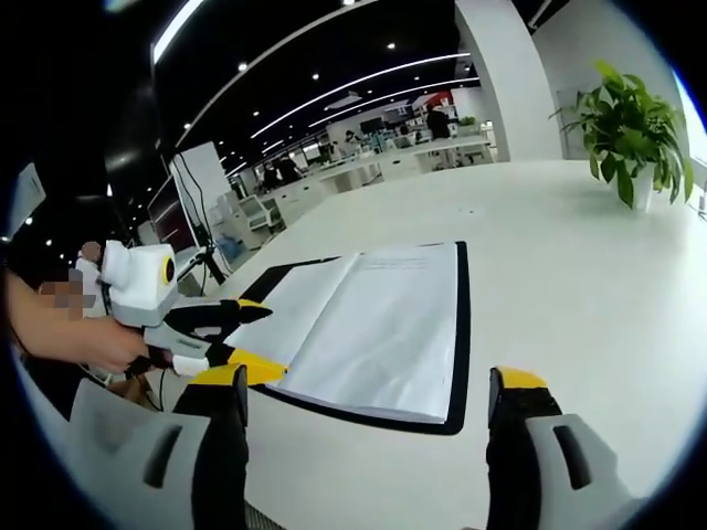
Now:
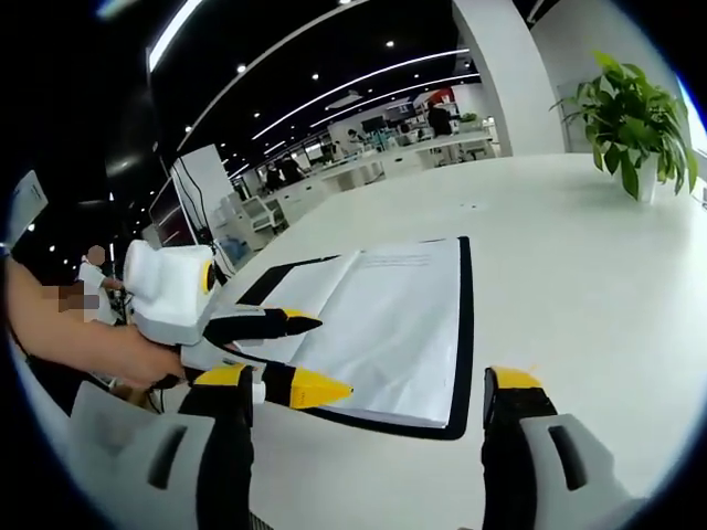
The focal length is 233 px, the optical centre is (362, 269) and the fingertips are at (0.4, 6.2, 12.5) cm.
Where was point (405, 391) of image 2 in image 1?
[406, 388]
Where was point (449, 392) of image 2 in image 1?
[447, 390]
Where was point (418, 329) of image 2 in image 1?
[417, 330]
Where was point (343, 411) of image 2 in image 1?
[344, 408]
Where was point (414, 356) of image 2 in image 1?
[414, 355]
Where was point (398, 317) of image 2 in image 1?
[398, 318]
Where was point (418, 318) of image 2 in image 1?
[417, 320]
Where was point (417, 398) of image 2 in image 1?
[417, 395]
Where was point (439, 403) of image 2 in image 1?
[438, 400]
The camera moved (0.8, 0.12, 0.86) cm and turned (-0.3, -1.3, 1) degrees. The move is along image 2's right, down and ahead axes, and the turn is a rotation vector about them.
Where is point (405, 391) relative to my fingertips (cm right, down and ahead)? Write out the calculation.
Match in image 1: (406, 388)
Lens distortion: too large to triangulate
Depth by eye ≈ 16.8 cm
Right of the camera ≈ 3.5 cm
Down from the camera ≈ 9.8 cm
From the fingertips = (right, down, depth) - fingertips = (3.5, 9.8, 16.8) - (0.4, 6.2, 12.5) = (3.1, 3.6, 4.3) cm
Between the fingers? no
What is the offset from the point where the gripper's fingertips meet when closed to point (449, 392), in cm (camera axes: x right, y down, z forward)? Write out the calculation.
Match in image 1: (447, 390)
Lens distortion: too large to triangulate
Depth by eye ≈ 16.0 cm
Right of the camera ≈ 7.0 cm
Down from the camera ≈ 9.9 cm
From the fingertips = (right, down, depth) - fingertips = (7.0, 9.9, 16.0) - (0.4, 6.2, 12.5) = (6.6, 3.7, 3.5) cm
Between the fingers? no
